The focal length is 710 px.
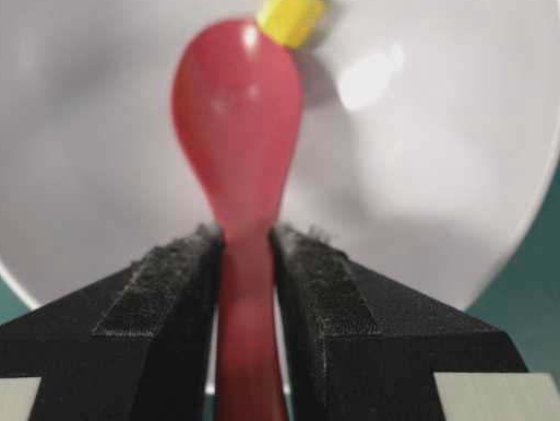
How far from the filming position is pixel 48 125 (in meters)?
0.190

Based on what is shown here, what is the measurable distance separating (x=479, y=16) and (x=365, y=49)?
0.039 meters

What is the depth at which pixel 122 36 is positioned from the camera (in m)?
0.204

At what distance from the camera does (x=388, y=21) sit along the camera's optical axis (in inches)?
8.11

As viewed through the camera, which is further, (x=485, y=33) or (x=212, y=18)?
(x=212, y=18)

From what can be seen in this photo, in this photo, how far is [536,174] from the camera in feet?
0.531

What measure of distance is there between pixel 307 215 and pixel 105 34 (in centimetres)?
7.9

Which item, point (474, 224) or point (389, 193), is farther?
point (389, 193)

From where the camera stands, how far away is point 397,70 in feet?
0.683

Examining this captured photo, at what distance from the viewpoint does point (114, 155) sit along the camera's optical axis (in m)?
0.206

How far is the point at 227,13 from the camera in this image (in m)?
0.211

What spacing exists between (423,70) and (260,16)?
49 millimetres

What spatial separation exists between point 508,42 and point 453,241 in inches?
1.97

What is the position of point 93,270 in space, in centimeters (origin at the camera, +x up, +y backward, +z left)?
(-1.6, -18.7, 5.0)

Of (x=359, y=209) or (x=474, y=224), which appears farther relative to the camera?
(x=359, y=209)

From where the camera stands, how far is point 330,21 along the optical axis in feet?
0.691

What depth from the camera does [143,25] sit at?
20.5 cm

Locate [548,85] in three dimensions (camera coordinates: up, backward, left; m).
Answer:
(0.028, -0.161, -0.060)

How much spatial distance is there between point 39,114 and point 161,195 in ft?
0.139

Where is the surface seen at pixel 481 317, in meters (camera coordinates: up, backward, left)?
(-0.034, -0.230, -0.065)

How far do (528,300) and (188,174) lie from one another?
0.114 metres
